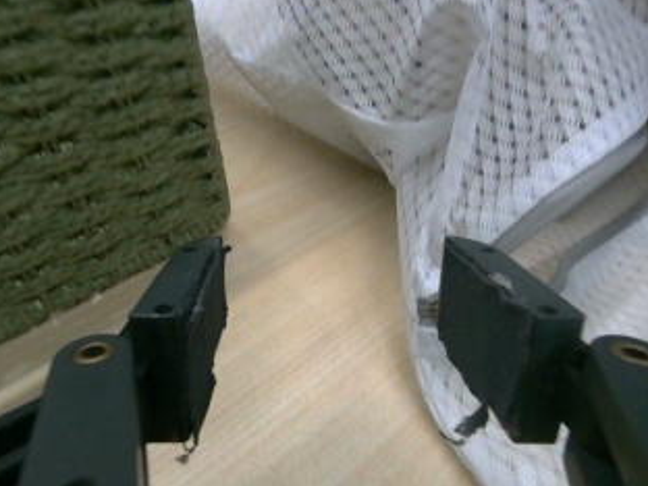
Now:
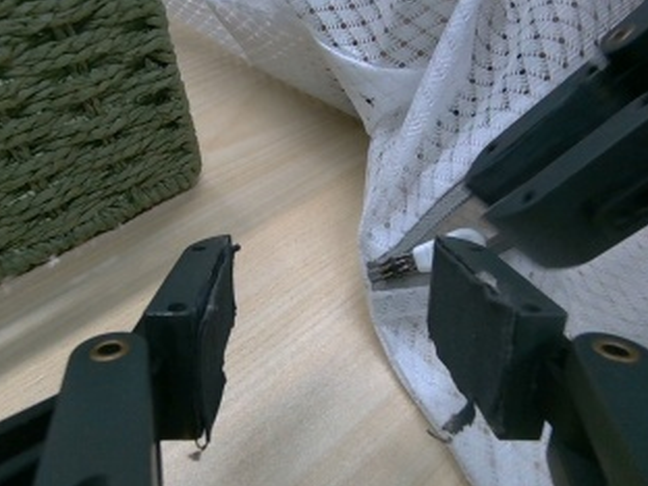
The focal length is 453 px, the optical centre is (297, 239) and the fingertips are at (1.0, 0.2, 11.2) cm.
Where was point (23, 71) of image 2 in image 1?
[88, 135]
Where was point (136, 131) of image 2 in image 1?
[176, 183]
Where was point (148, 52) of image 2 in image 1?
[191, 116]
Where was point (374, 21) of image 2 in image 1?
[389, 85]
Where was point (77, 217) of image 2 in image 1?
[121, 258]
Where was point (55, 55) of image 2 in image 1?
[115, 122]
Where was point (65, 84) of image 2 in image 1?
[121, 145]
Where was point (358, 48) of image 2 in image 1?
[376, 109]
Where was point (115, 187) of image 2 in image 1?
[154, 232]
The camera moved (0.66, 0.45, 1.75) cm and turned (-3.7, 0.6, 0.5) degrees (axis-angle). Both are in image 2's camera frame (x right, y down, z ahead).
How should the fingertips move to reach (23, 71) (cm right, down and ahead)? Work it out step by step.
Match in image 1: (88, 135)
Lens distortion: small
Without the rotation = (88, 135) rotated by (3.7, -0.6, -0.5) degrees = (78, 105)
Disparity in x = 78 - 23 = 55 px
Pixels from centre = 78 - 297 = -219 px
Depth = (focal length * move right - pixels from centre * move ahead) / disparity = (453 * 0.66 - (-219) * 1.75) / 55 = (298.98 - (-383.25)) / 55 = 682.23 / 55 = 12.4 cm
Right of the camera = (x - centre x) * depth / focal length = (23 - 297) * 12.4 / 453 = -7.5 cm
Down from the camera = (y - centre y) * depth / focal length = (71 - 239) * 12.4 / 453 = -4.6 cm
From the fingertips = (right, down, depth) - fingertips = (-7.5, -4.6, 12.4) - (1.0, 0.2, 11.2) = (-8.5, -4.8, 1.2) cm
Would the fingertips close on that exact spot? no
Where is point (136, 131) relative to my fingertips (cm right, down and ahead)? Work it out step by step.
Match in image 1: (176, 183)
Lens distortion: small
Without the rotation = (176, 183) rotated by (3.7, -0.6, -0.5) degrees = (169, 154)
Disparity in x = 169 - 136 = 33 px
Pixels from centre = 169 - 297 = -128 px
Depth = (focal length * move right - pixels from centre * move ahead) / disparity = (453 * 0.66 - (-128) * 1.75) / 33 = (298.98 - (-224)) / 33 = 522.98 / 33 = 15.8 cm
Right of the camera = (x - centre x) * depth / focal length = (136 - 297) * 15.8 / 453 = -5.6 cm
Down from the camera = (y - centre y) * depth / focal length = (131 - 239) * 15.8 / 453 = -3.8 cm
From the fingertips = (right, down, depth) - fingertips = (-5.6, -3.8, 15.8) - (1.0, 0.2, 11.2) = (-6.6, -4.0, 4.6) cm
Would the fingertips close on that exact spot? no
